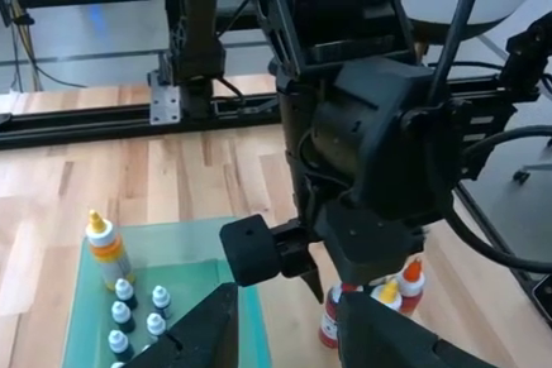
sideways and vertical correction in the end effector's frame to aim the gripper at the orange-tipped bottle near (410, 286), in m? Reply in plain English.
Go 0.135 m right and 0.124 m down.

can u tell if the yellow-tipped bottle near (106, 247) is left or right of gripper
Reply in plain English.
Left.

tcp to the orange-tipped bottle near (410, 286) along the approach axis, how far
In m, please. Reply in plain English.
0.248 m from the fingertips.

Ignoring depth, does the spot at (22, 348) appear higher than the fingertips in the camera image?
No.

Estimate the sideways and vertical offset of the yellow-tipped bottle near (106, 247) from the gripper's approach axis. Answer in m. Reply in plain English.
It's 0.168 m left and 0.108 m down.

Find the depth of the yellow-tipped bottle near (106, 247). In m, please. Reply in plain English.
It's about 0.432 m away.

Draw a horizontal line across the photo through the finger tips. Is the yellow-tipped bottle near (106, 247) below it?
No.

